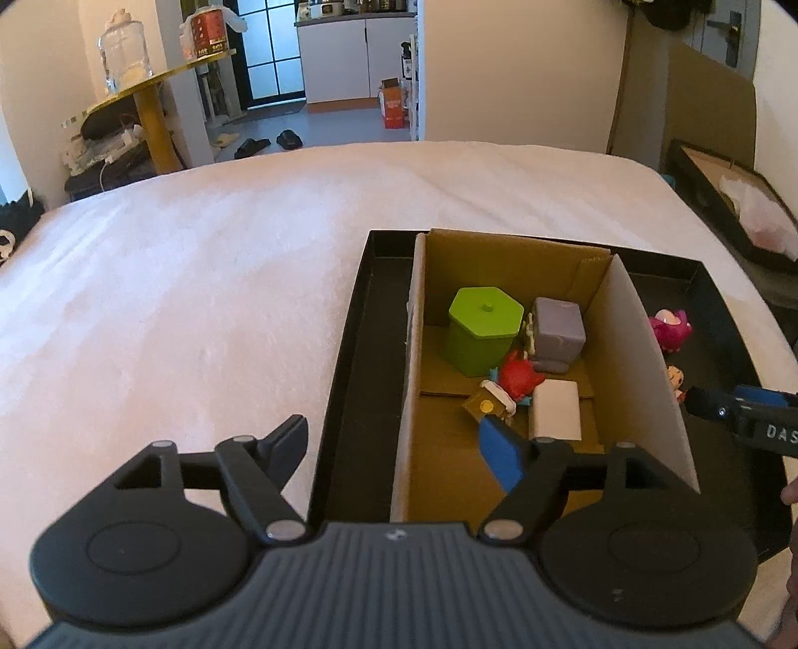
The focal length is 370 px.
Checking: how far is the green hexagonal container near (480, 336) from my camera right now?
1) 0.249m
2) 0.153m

1

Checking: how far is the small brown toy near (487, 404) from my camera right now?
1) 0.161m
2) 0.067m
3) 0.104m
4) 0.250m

4

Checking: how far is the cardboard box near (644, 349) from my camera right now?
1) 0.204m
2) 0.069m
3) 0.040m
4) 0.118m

1

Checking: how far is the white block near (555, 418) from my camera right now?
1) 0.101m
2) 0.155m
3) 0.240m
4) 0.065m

3

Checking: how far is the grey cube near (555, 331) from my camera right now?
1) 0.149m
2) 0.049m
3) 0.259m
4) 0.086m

3

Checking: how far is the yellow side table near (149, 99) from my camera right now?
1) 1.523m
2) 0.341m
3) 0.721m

3

